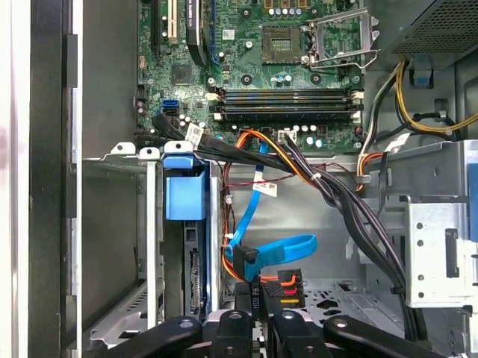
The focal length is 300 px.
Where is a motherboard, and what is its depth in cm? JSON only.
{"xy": [225, 67], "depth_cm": 32.1}
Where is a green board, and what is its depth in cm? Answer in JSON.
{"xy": [233, 33], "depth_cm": 32.4}
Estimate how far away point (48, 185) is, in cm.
16.5
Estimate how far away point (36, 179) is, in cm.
16.4
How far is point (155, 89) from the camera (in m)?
0.324
